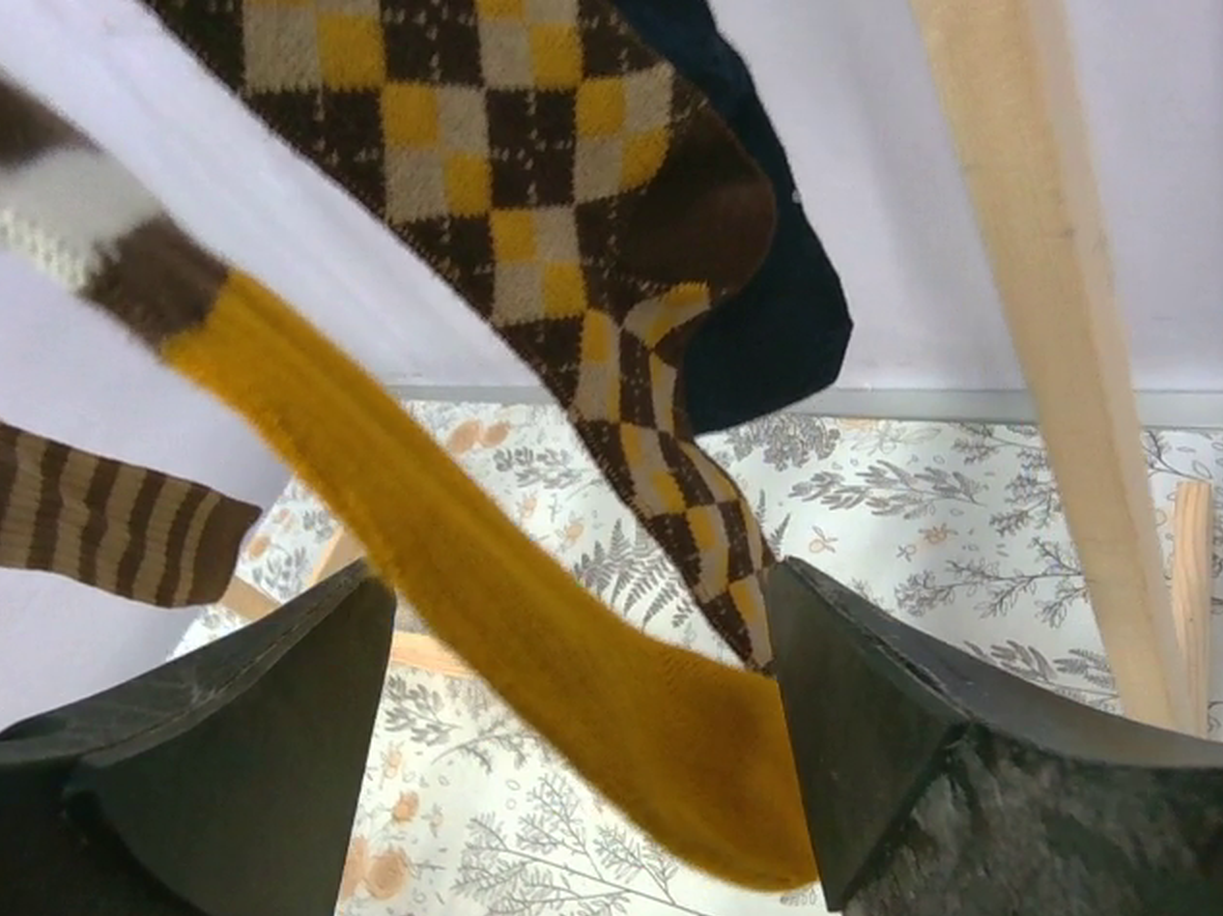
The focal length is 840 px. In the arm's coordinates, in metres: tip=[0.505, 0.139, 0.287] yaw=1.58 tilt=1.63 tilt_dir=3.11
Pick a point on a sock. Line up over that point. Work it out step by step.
Sock: pixel (10, 501)
Spot straight below the gripper: below the picture
Offset right in the picture ≈ -0.324 m
Offset up in the picture ≈ 0.174 m
Picture right, in the arm's axes = (cos(yaw), sin(yaw)) = (cos(1.58), sin(1.58)) = (-0.009, 1.000)
Picture up, in the arm's axes = (-sin(yaw), cos(yaw)) = (-1.000, -0.009)
Move = offset right × picture right + offset up × picture up = -0.324 × (-0.009, 1.000) + 0.174 × (-1.000, -0.009) = (-0.171, -0.326) m
Target = tip + move = (0.505, 0.139) + (-0.171, -0.326) = (0.334, -0.187) m
Distance to move = √((-0.171)² + (-0.326)²) = 0.368 m
Lined up to begin with (within 0.02 m)? 0.368 ≥ 0.02, so no
